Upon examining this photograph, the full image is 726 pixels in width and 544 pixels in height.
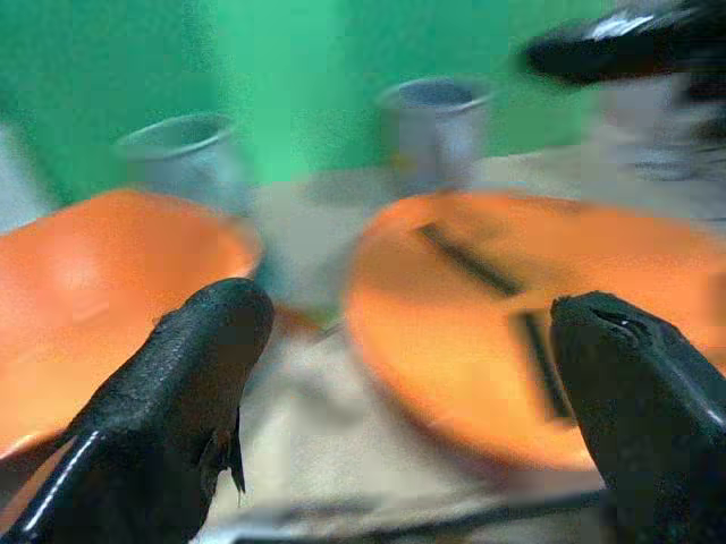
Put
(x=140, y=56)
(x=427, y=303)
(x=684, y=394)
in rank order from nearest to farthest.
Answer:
(x=684, y=394)
(x=427, y=303)
(x=140, y=56)

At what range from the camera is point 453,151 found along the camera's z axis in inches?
14.28

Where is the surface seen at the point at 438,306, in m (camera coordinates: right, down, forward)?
(0.043, 0.020, 0.281)

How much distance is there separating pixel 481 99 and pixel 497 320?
0.195 m

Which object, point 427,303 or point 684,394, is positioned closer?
point 684,394

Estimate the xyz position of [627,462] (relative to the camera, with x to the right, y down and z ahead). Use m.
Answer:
(0.041, 0.030, 0.073)

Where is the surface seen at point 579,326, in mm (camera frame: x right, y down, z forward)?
(41, 10, 89)

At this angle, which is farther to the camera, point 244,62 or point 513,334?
point 244,62

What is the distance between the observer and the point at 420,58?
0.402 m

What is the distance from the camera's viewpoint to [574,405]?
0.295ft

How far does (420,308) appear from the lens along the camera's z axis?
0.279 m

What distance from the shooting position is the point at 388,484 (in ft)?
0.647

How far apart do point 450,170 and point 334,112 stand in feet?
0.424

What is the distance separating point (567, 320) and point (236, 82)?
0.387 meters

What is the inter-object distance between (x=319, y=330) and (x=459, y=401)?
0.246 ft

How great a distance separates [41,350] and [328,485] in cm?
19.8

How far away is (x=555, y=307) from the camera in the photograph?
0.332ft

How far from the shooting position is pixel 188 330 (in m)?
0.074

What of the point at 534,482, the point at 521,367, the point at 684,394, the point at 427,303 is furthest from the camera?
the point at 427,303

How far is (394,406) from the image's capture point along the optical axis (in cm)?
22.8

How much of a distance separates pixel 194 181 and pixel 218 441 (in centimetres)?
29.8

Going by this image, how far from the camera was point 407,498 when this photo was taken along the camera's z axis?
0.631ft

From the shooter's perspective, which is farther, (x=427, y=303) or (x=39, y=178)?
(x=39, y=178)
